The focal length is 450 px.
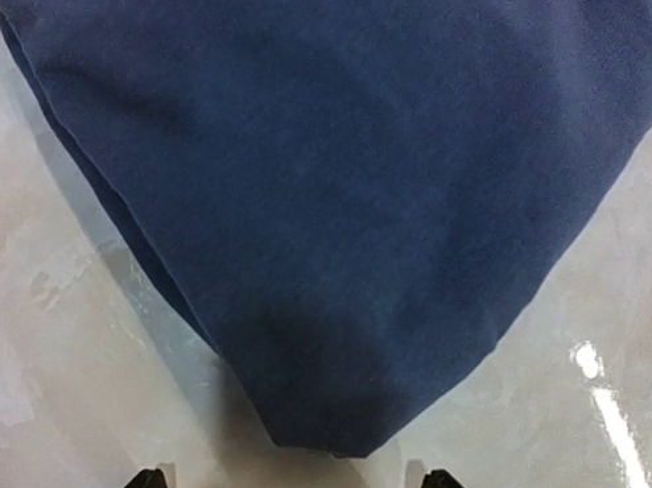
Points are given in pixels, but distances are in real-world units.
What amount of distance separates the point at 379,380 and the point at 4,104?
127mm

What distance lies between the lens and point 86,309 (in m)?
0.099

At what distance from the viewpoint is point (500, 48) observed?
11.2 centimetres

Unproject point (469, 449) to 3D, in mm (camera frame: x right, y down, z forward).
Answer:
(40, 56, 111)

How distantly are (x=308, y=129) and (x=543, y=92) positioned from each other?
0.224 feet

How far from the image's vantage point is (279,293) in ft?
0.303

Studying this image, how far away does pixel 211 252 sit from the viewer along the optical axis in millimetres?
92

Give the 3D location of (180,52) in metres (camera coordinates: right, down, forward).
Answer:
(-0.033, -0.046, 0.095)

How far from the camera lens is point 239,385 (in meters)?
0.103

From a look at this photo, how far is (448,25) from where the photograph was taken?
0.361 ft

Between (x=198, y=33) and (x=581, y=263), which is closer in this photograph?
(x=198, y=33)

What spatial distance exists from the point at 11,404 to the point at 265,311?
0.073 m

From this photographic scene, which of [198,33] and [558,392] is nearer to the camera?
[198,33]

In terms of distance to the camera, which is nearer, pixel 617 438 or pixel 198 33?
pixel 198 33

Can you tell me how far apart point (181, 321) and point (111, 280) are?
2.1cm

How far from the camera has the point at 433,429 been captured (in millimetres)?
111

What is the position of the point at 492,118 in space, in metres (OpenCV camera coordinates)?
(0.044, -0.033, 0.109)

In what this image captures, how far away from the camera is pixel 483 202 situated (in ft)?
0.345

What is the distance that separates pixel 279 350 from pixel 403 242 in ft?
0.120

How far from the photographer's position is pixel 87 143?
93mm

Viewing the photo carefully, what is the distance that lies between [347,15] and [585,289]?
0.108m
